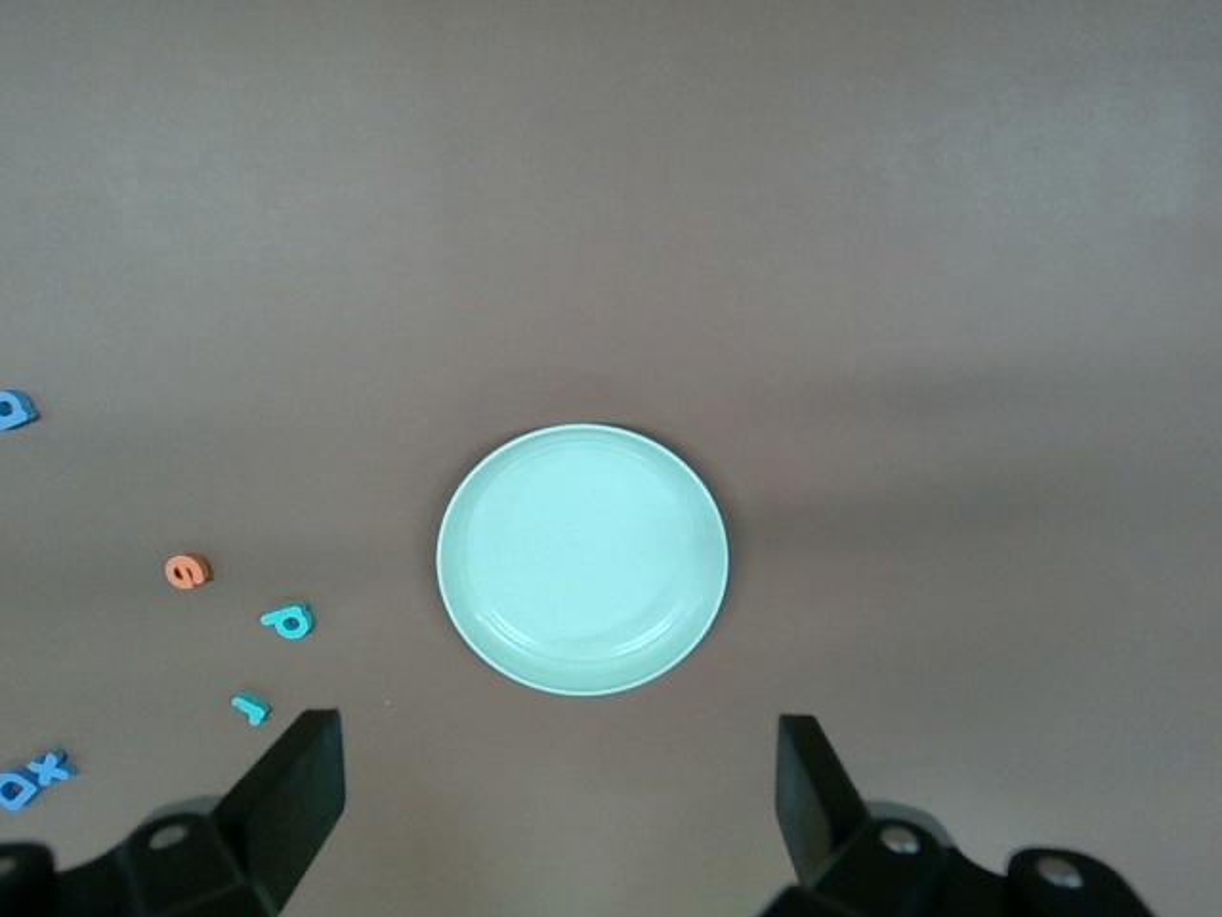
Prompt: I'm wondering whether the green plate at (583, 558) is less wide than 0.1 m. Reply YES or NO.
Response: NO

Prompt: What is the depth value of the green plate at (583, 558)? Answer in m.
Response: approximately 0.524 m

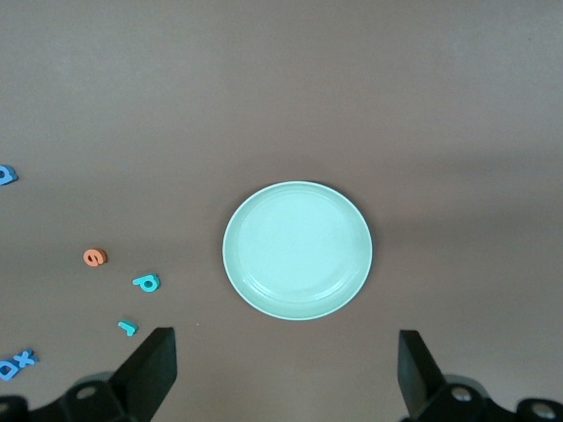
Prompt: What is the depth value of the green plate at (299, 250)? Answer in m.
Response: approximately 0.524 m

